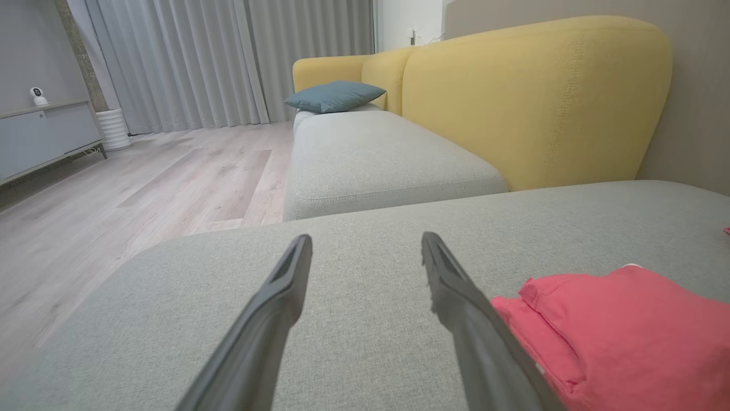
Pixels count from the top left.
**Question:** distance from camera to the blue pillow at 334,93, in cm? No need to be exact. Just the number.
**Answer:** 165

**Question:** Pixel 373,68 to the blue pillow at 334,93, how far, in cm? No need to be exact. Just the number.
**Answer:** 67

**Question:** Pixel 194,83 further away than pixel 548,81?
**Answer:** yes

**Question:** Pixel 629,154 is how far from the camera, in cm? No need to be exact. Just the number.
**Answer:** 64

